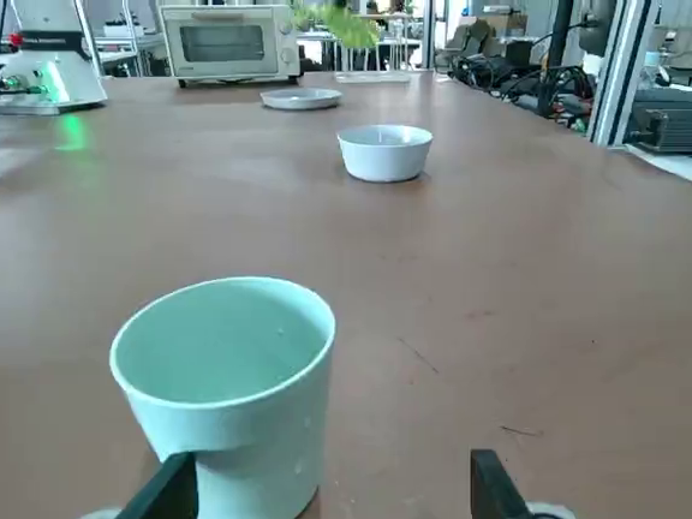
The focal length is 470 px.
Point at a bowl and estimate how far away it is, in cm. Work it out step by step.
Location: (381, 153)
Endpoints: (342, 153), (427, 153)
Span in pixels = 427 - 342 = 85 px
True span ~ 10.1 cm
Depth = focal length * true span / span in pixels = 470 * 10.1 / 85 = 55.8 cm
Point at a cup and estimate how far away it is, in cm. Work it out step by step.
Location: (221, 363)
Endpoints: (190, 286), (308, 501)
Span in pixels = sqrt((308 - 190)**2 + (501 - 286)**2) = 245 px
True span ~ 9.6 cm
Depth = focal length * true span / span in pixels = 470 * 9.6 / 245 = 18.4 cm
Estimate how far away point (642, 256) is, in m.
0.397
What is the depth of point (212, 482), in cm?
15.0
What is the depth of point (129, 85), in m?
1.357
